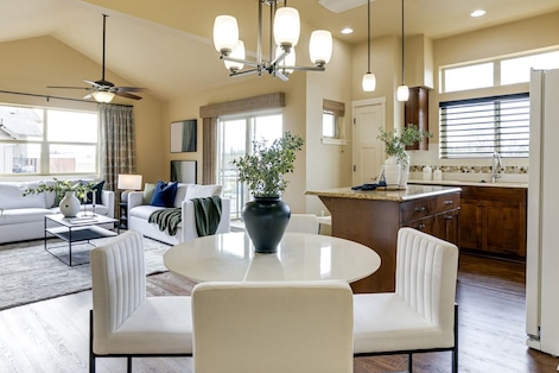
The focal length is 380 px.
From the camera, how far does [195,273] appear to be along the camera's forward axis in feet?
4.88

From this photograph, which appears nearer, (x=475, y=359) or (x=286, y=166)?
(x=286, y=166)

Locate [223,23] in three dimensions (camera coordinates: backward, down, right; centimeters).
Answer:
(-231, -97, -34)

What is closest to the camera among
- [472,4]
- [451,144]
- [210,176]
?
[472,4]

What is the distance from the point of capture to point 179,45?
19.4ft

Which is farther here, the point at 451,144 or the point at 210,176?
the point at 210,176

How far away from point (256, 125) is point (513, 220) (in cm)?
381

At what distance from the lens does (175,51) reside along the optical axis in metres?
6.13

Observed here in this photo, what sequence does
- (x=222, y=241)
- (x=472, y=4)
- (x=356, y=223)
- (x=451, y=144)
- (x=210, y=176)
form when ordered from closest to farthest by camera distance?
(x=222, y=241) → (x=356, y=223) → (x=472, y=4) → (x=451, y=144) → (x=210, y=176)

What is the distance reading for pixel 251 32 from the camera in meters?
4.40

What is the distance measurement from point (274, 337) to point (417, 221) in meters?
2.47

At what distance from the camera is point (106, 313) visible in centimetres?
145

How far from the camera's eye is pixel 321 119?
5.36m

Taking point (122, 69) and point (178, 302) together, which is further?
point (122, 69)

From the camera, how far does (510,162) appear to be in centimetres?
512

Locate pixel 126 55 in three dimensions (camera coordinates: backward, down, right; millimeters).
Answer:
(-6701, -2284, -2687)

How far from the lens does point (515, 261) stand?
449 centimetres

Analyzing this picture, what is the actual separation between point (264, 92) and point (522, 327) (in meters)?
4.45

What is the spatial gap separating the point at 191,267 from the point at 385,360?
55.1 inches

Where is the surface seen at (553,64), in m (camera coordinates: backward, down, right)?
(-4.87, -1.50, 3.41)

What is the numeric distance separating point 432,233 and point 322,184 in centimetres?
209

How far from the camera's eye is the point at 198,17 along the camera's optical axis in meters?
3.86

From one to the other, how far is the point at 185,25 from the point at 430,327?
3387 mm
